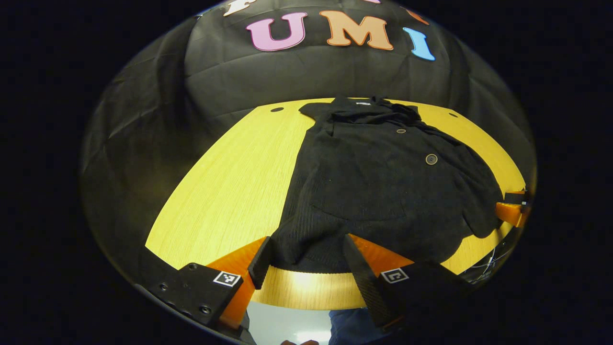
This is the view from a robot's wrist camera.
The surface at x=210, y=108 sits 24.7 in from the camera.
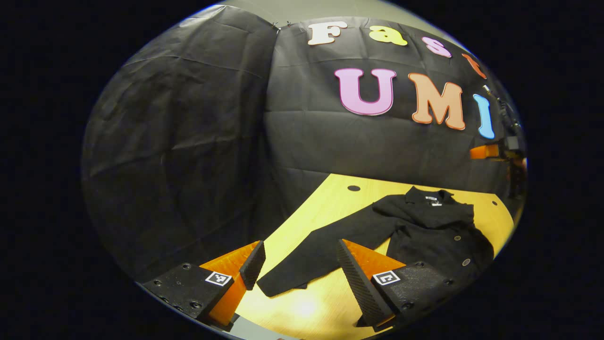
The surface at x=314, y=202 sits 17.5 in from the camera.
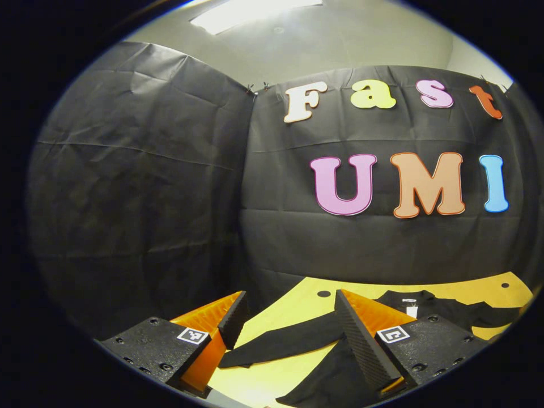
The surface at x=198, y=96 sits 29.1 in from the camera.
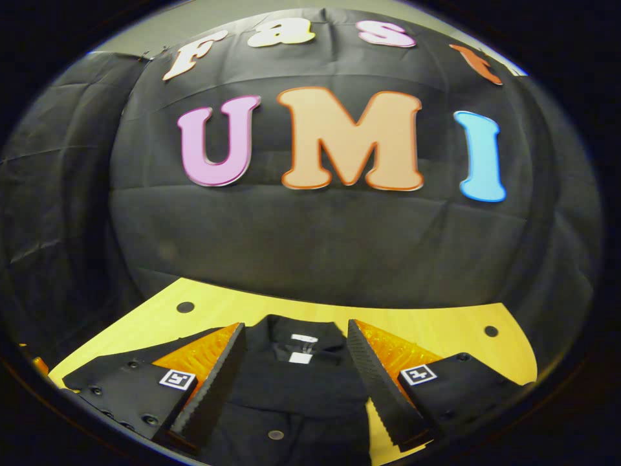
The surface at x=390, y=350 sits 3.8 in from the camera.
